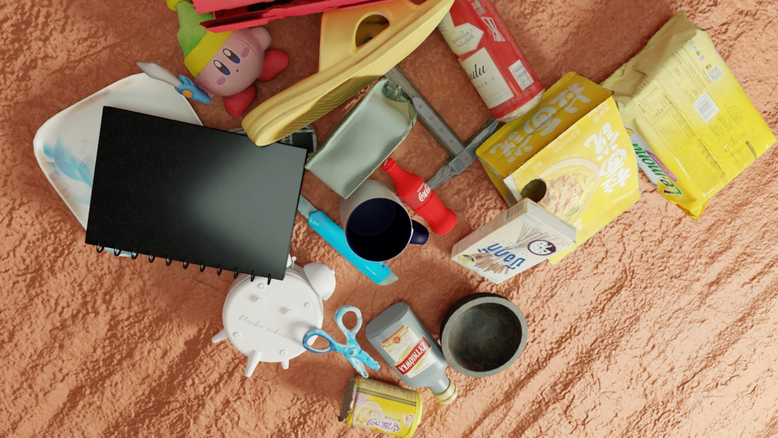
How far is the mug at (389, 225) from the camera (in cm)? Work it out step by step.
Edge pixels: (367, 180), (424, 244)
Real size ≈ 10.6 cm
Size in the image = sqrt((424 - 367)^2 + (244 - 180)^2) = 86 px
Focal length ≈ 560 px
Distance = focal length * real size / size in the image = 560 * 10.6 / 86 = 69.0 cm
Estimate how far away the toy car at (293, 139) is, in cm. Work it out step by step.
Edge pixels: (231, 128), (310, 156)
Real size ≈ 10.2 cm
Size in the image = sqrt((310 - 231)^2 + (156 - 128)^2) = 84 px
Distance = focal length * real size / size in the image = 560 * 10.2 / 84 = 68.0 cm
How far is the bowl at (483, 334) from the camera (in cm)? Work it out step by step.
Edge pixels: (439, 334), (527, 334)
Real size ≈ 12.2 cm
Size in the image = 527 - 439 = 88 px
Distance = focal length * real size / size in the image = 560 * 12.2 / 88 = 77.6 cm
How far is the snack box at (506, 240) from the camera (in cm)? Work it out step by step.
Edge pixels: (451, 259), (575, 228)
Real size ≈ 16.4 cm
Size in the image = sqrt((575 - 451)^2 + (259 - 228)^2) = 128 px
Distance = focal length * real size / size in the image = 560 * 16.4 / 128 = 71.8 cm
